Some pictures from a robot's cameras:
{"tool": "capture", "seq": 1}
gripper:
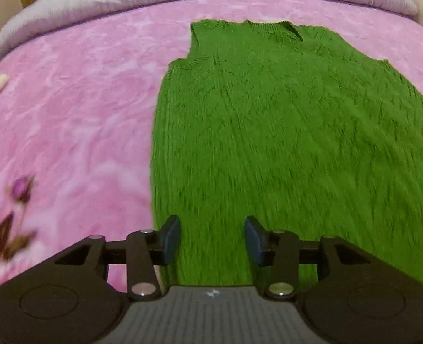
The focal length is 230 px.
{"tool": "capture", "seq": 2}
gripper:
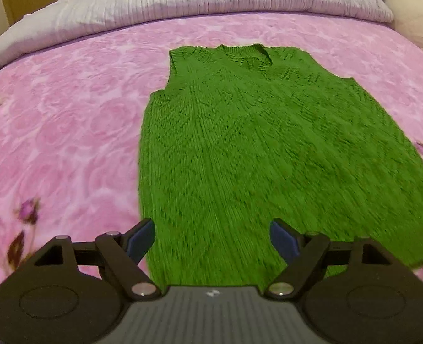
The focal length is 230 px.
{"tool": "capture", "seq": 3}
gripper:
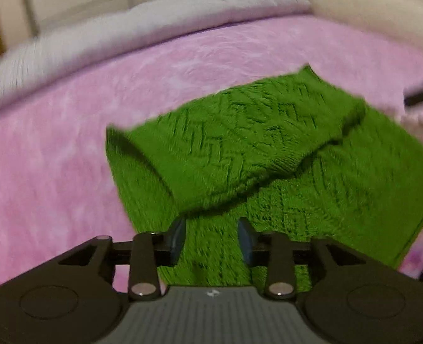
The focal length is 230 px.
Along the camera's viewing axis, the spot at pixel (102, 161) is 32 centimetres out.
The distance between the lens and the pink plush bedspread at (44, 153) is 36 centimetres.
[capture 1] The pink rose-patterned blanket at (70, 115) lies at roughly 28 centimetres from the camera.
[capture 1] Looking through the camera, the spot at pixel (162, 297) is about 6 centimetres away.
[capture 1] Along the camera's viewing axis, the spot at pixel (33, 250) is 16 centimetres out.
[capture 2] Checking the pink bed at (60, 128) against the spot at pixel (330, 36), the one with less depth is the pink bed at (60, 128).
